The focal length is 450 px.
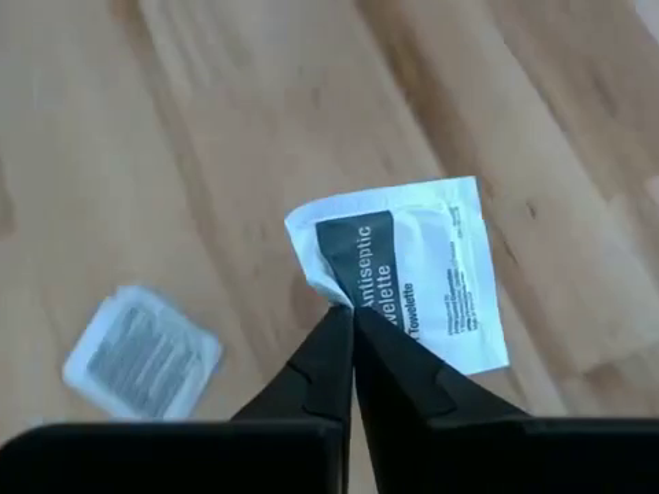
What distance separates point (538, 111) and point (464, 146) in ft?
0.094

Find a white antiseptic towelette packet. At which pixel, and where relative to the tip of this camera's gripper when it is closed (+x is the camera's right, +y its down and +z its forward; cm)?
[423,276], offset (1.8, -1.1, 0.9)

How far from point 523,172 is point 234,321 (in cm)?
12.1

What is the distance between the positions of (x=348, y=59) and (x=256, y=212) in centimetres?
7.2

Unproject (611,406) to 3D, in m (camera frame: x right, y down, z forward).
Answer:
(0.091, 0.052, 0.146)

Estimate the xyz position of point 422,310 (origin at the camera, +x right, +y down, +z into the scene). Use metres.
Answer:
(0.024, 0.017, 0.118)

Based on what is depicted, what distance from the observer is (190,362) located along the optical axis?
17.5 centimetres

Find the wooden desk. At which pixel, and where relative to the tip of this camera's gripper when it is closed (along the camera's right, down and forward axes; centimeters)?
[212, 125], offset (-5.7, -7.1, 8.0)

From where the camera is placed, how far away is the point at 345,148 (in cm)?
17.6

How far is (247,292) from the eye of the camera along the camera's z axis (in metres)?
0.175

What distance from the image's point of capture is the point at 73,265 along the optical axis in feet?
0.630

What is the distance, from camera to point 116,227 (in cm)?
19.1

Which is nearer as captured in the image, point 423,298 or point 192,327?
point 423,298

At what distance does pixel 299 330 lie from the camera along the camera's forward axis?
169 mm

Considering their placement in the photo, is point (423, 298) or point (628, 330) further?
point (628, 330)

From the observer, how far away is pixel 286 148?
0.181 metres

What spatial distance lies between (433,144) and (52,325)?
0.581 ft

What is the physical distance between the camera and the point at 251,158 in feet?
0.601

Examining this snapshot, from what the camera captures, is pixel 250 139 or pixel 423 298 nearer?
pixel 423 298
